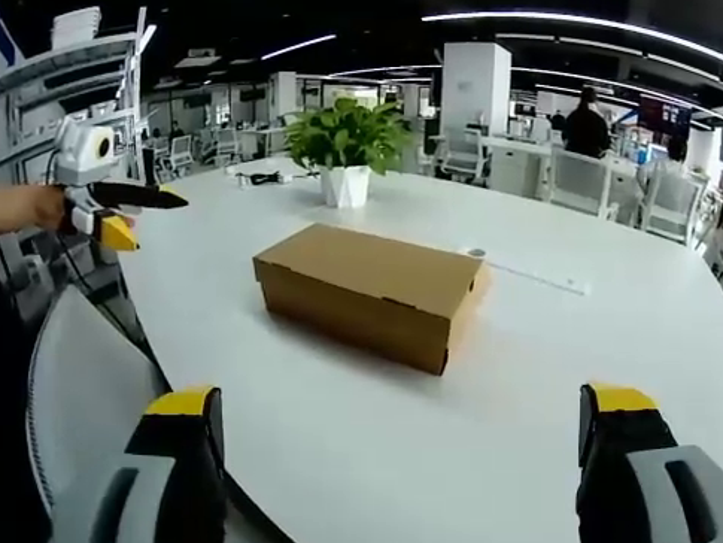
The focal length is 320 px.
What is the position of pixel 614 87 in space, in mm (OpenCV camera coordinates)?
(4858, -3596, 3828)

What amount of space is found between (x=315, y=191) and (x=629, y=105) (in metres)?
6.835

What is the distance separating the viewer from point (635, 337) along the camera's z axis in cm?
35.4

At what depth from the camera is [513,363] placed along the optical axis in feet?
1.181

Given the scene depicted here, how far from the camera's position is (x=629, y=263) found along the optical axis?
0.566 meters

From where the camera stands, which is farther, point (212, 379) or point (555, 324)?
point (555, 324)

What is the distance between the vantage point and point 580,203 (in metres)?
1.697

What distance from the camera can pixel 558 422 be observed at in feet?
0.880

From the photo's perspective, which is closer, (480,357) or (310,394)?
(310,394)

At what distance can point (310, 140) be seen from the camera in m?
0.844

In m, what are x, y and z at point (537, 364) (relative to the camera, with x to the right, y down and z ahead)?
(0.225, 0.126, 0.352)

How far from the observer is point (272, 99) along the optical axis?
5724 millimetres

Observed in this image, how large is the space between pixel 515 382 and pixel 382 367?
165 millimetres

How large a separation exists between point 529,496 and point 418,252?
1.130ft

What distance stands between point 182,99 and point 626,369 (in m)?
7.711

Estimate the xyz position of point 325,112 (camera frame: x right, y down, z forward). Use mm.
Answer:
(-109, -436, 790)

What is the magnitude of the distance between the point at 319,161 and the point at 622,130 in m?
6.519

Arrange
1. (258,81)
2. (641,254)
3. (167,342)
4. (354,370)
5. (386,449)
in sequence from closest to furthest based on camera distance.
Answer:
(386,449), (354,370), (167,342), (641,254), (258,81)

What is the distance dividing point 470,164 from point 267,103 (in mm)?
4888

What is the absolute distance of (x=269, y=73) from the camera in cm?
582.2

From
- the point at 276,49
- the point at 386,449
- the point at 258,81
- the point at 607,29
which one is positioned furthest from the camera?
the point at 258,81

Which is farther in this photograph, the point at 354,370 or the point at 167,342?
the point at 167,342

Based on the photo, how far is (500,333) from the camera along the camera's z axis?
415 mm
